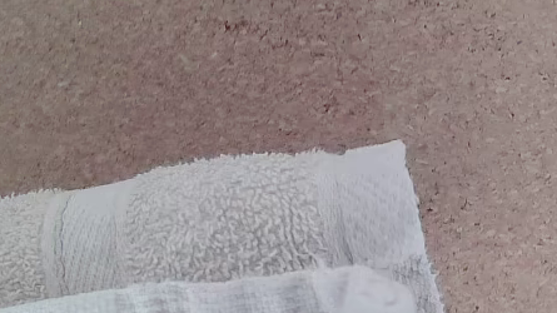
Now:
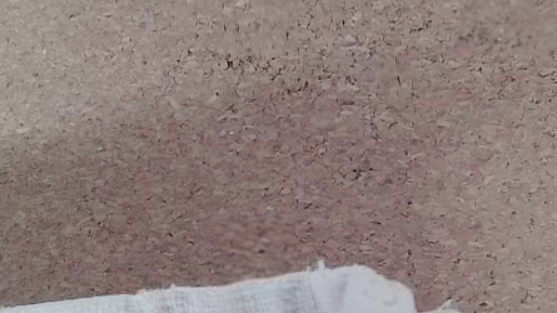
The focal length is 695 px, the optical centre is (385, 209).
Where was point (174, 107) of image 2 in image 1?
[185, 61]
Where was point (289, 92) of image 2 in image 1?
[274, 47]
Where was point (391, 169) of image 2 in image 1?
[353, 104]
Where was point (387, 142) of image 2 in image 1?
[350, 83]
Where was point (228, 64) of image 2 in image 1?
[226, 28]
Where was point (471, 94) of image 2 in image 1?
[417, 45]
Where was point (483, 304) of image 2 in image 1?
[429, 210]
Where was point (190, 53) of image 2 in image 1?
[196, 21]
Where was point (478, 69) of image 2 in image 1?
[424, 26]
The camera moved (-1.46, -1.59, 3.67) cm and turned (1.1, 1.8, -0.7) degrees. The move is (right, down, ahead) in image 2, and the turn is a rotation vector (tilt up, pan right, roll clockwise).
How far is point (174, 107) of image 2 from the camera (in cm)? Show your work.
Match in image 1: (185, 61)
Lens distortion: too large to triangulate
Depth by eye: about 14.0 cm
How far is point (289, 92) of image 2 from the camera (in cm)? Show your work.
Match in image 1: (274, 47)
Lens distortion: too large to triangulate
Depth by eye: about 14.1 cm
